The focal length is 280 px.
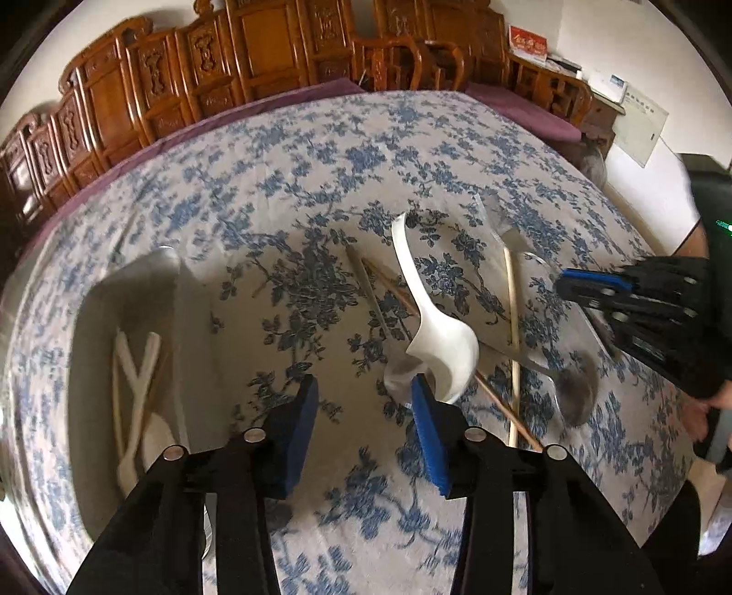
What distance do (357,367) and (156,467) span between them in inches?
5.35

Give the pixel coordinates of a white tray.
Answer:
[92, 321]

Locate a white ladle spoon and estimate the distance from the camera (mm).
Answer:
[439, 343], 172 mm

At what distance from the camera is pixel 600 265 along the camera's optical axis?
0.732 ft

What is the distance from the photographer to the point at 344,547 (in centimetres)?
12.1

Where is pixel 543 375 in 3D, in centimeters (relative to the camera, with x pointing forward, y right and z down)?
(17.0, 12.8, 4.6)

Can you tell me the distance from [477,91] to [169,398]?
1.262m

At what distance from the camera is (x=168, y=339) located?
0.186 metres

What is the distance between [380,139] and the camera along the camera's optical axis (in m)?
0.337

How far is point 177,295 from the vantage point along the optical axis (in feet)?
0.476

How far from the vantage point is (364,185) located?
0.907ft

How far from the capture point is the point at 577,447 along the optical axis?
14.0 centimetres

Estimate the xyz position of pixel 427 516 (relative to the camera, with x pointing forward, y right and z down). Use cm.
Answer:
(12.9, 3.6, 12.0)

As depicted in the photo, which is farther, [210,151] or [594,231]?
[210,151]

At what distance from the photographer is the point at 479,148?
13.06 inches

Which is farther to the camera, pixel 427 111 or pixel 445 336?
pixel 427 111

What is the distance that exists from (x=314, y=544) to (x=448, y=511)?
0.082 meters

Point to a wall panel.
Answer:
[641, 124]

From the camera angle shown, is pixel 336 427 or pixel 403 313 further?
pixel 403 313

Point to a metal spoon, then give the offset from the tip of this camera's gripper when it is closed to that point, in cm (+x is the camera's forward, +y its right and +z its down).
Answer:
(577, 389), offset (3.2, 16.0, 2.4)

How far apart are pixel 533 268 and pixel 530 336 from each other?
0.071 m
